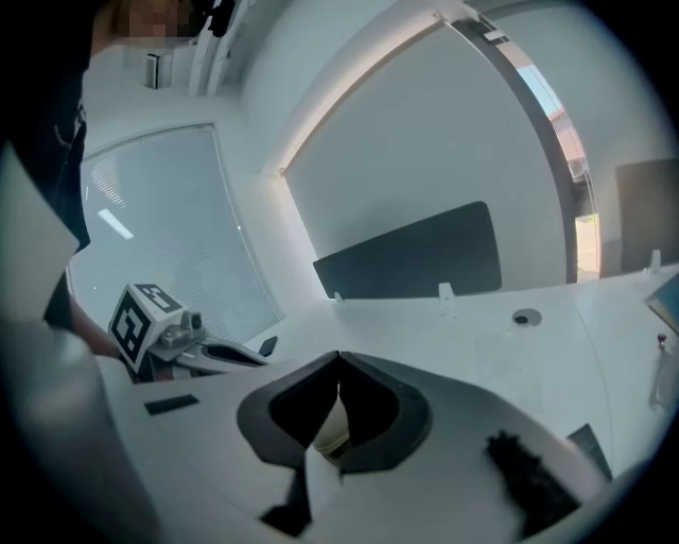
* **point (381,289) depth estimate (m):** 0.615
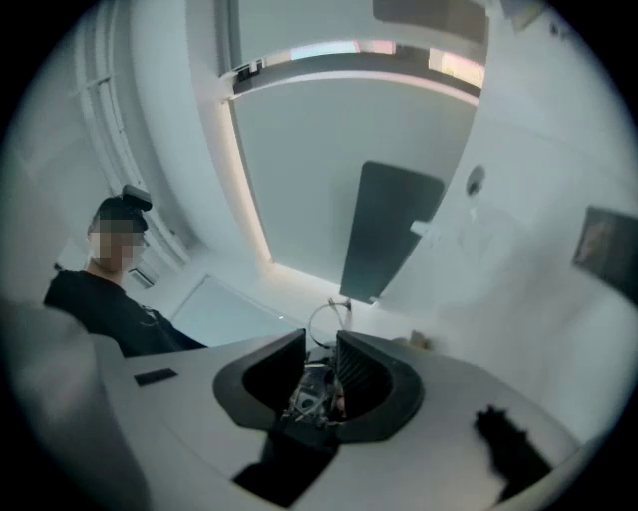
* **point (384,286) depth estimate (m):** 0.732
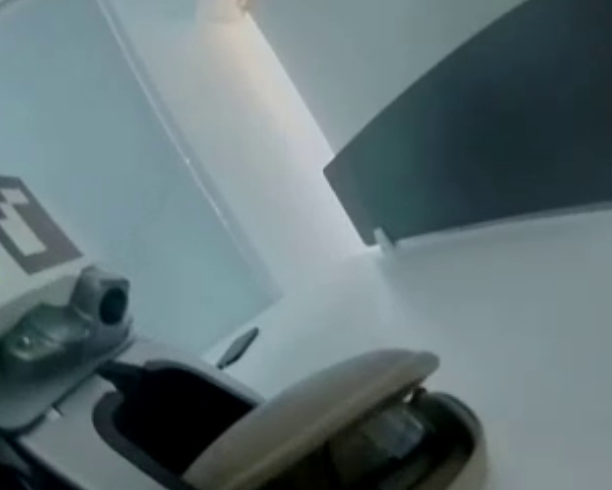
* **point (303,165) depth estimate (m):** 1.068
